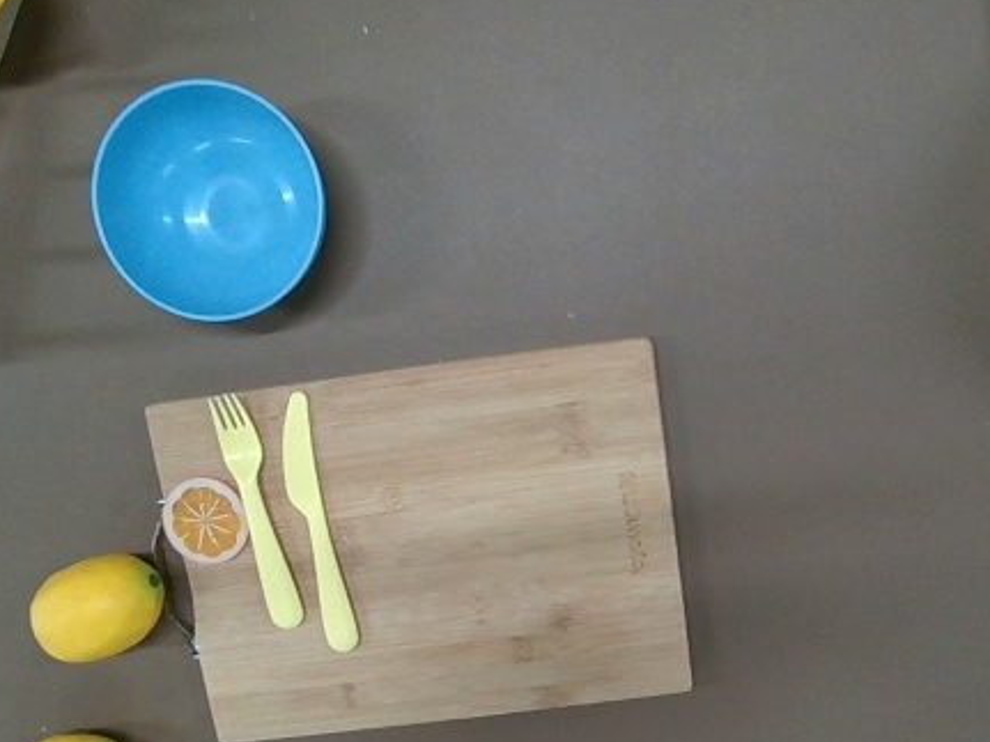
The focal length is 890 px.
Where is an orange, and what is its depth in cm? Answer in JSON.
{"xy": [207, 529], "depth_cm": 58.0}
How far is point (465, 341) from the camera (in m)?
0.57
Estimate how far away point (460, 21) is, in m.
0.54
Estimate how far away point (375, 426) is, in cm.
57.0
